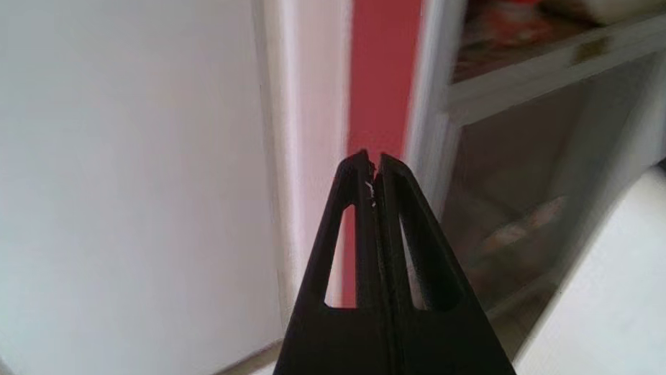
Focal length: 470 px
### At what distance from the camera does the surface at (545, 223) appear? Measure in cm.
103.1 cm

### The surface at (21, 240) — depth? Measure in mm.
627 mm

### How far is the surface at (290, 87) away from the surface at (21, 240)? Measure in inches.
17.0 in

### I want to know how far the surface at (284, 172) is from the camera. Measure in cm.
81.9 cm

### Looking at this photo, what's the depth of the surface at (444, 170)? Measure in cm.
69.5 cm

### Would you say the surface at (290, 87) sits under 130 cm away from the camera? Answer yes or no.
Yes

